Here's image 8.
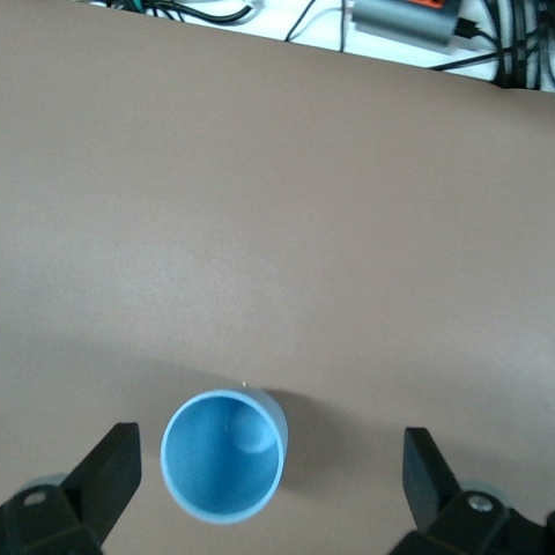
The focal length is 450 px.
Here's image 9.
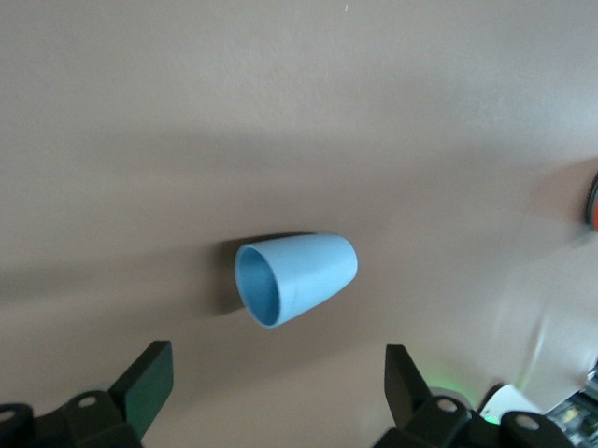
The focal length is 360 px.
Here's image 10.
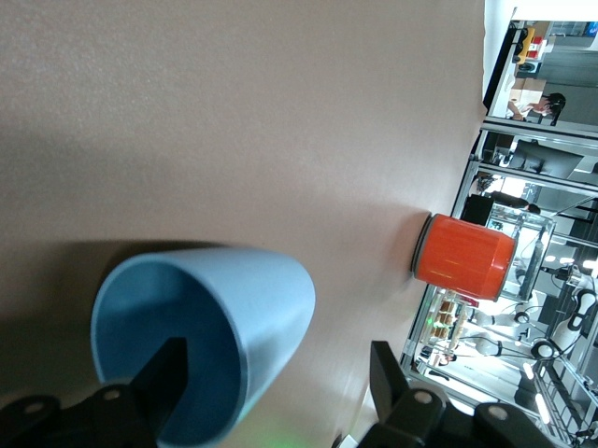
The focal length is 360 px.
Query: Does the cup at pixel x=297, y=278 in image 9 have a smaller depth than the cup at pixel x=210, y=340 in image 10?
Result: no
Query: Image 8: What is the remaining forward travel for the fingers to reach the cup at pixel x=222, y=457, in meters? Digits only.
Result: 0.187
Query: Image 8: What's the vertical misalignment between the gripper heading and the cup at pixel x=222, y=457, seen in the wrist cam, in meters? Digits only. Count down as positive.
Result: 0.095
